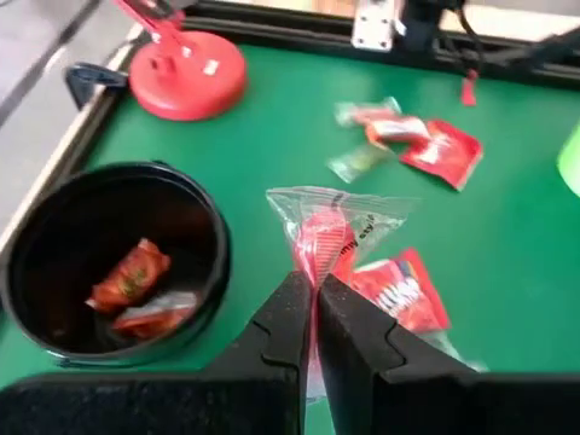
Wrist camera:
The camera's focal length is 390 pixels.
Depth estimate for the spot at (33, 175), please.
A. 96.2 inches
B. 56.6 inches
B.
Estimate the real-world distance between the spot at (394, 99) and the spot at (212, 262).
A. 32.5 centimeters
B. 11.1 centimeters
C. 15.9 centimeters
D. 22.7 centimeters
A.
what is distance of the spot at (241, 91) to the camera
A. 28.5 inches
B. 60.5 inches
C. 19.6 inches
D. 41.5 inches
C.
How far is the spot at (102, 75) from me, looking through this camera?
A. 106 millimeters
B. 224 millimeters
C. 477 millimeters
C.
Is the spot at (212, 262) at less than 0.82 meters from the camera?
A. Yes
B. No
A.
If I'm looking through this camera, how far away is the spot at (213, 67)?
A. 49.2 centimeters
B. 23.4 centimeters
A.
